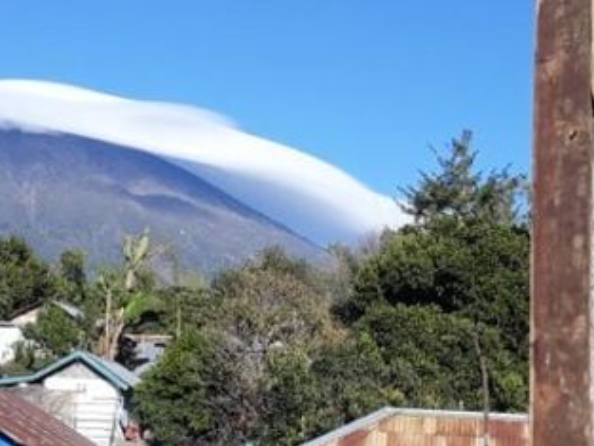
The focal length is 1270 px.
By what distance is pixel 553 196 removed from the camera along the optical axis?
98.0 inches

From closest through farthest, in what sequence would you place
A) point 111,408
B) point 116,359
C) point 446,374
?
point 446,374, point 111,408, point 116,359

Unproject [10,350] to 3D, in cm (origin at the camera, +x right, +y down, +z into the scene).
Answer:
(-1164, 517, 5142)

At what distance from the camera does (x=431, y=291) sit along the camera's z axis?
33.9 meters

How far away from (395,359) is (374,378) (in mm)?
1378

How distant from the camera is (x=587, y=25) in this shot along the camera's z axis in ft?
8.22

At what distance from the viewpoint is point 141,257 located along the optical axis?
49.7 m

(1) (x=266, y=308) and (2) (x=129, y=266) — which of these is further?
(2) (x=129, y=266)

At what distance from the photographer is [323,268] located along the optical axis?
51808 millimetres

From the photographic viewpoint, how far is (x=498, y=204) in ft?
148

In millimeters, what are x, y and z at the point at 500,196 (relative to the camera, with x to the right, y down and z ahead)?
(7198, -932, 45057)

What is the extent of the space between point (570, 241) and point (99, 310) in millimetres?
45961

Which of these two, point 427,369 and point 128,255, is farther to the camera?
point 128,255

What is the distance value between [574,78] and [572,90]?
0.02 meters

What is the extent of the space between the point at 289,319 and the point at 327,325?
3.79ft

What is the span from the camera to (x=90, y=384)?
38.7 metres

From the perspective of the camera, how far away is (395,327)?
3241cm

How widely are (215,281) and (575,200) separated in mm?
40492

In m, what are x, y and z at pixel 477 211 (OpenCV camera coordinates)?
(6.36, -0.39, 44.79)

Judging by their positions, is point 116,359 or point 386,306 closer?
point 386,306

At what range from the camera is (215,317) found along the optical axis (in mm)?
36176

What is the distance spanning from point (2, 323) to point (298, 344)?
24845 mm

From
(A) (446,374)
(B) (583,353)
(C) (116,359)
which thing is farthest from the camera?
(C) (116,359)
